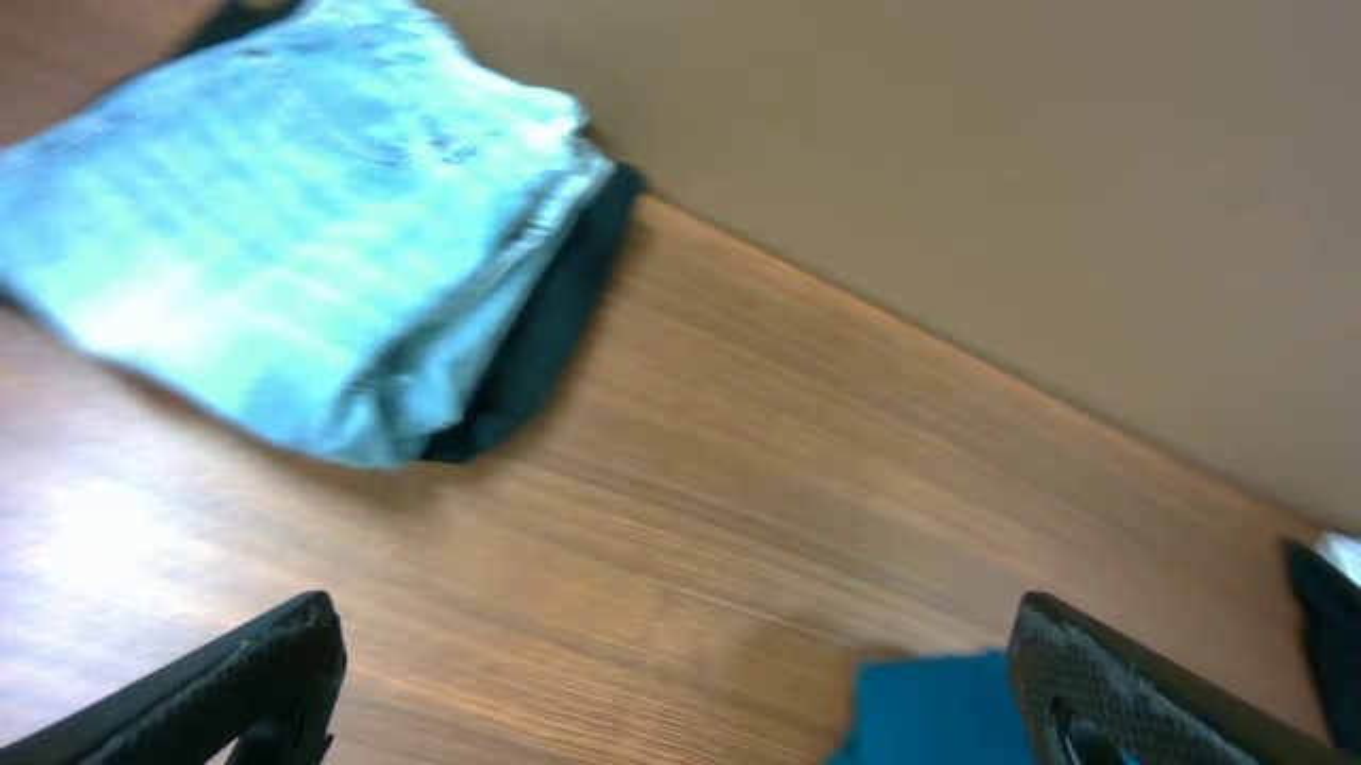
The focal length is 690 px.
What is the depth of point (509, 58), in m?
0.468
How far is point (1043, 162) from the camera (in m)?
0.426
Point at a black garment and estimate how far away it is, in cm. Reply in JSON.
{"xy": [1325, 591], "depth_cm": 60.6}
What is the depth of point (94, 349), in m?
0.310
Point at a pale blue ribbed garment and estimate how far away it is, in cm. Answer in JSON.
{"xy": [286, 224], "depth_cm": 35.2}
